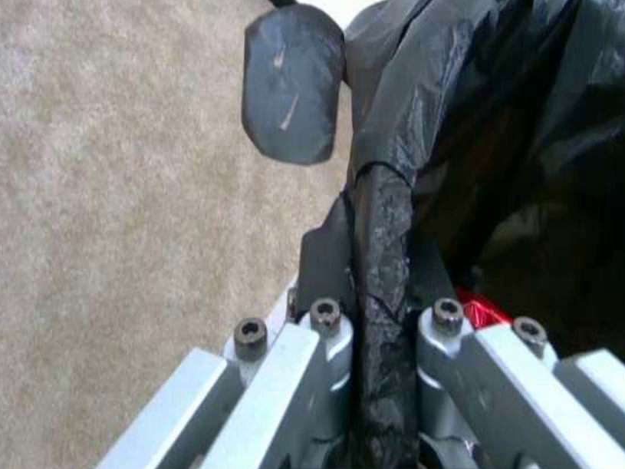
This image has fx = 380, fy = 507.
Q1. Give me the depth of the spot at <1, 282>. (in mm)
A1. around 437 mm

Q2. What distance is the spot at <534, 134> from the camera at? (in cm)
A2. around 17.2 cm

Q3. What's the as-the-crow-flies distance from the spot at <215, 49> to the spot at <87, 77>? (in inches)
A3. around 11.4 in

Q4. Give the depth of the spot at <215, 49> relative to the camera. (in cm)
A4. around 81.8 cm

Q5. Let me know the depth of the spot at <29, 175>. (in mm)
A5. around 490 mm

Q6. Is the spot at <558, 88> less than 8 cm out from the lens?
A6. nope

